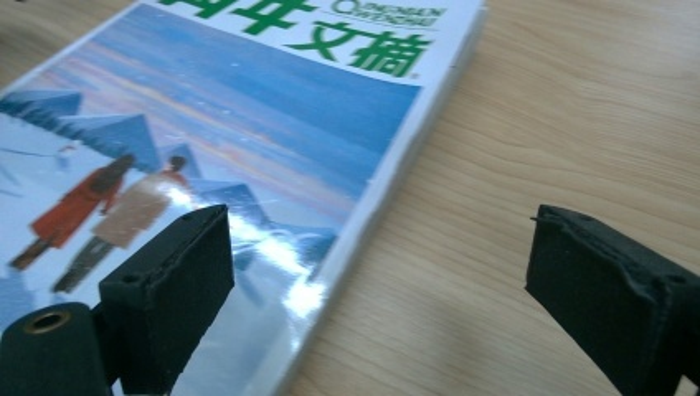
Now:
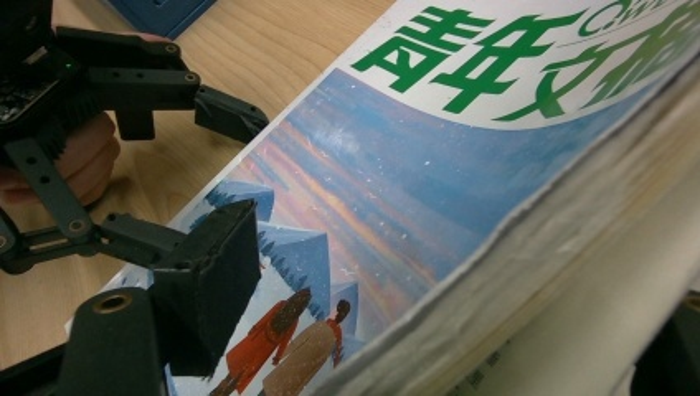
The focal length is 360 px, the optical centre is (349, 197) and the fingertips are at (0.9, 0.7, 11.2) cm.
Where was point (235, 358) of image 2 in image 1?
[45, 224]
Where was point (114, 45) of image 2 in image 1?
out of view
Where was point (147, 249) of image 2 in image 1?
out of view
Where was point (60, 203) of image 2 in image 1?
out of view
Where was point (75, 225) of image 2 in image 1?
out of view
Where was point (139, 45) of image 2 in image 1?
out of view
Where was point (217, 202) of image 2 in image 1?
[9, 109]
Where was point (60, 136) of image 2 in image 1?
out of view
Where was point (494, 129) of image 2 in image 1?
[286, 51]
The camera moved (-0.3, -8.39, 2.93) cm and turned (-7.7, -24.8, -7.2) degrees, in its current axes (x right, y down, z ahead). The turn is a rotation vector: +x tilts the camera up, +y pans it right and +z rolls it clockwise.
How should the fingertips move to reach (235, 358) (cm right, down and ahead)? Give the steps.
Match in image 1: (45, 224)
Lens distortion: small
With the camera's turn undone = (45, 224) rotated by (7.7, 24.8, 7.2) degrees = (251, 152)
Parallax in y = 152 − 358 = -206 px
Pixels from centre = 152 − 197 = -45 px
Depth = (focal length × move down − pixels from centre × move ahead) ÷ parallax = (360 × (-8.39) − (-45) × 2.93) ÷ (-206) = (-3020.4 − (-131.85)) ÷ (-206) = -2888.55 ÷ (-206) = 14.0 cm
Right of the camera = (x − centre x) × depth ÷ focal length = (235 − 349) × 14.0 ÷ 360 = -4.4 cm
Down from the camera = (y − centre y) × depth ÷ focal length = (358 − 197) × 14.0 ÷ 360 = 6.3 cm
From the fingertips = (right, down, depth) − fingertips = (-4.4, 6.3, 14.0) − (0.9, 0.7, 11.2) = (-5.3, 5.6, 2.8) cm
Between the fingers? no
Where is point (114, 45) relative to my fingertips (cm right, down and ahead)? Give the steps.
Match in image 1: out of view, so can't triangulate
Depth ≈ 18.1 cm
Right of the camera ≈ -11.9 cm
Down from the camera ≈ -7.8 cm
From the fingertips = (right, down, depth) − fingertips = (-11.9, -7.8, 18.1) − (0.9, 0.7, 11.2) = (-12.8, -8.5, 6.9) cm
Between the fingers? no
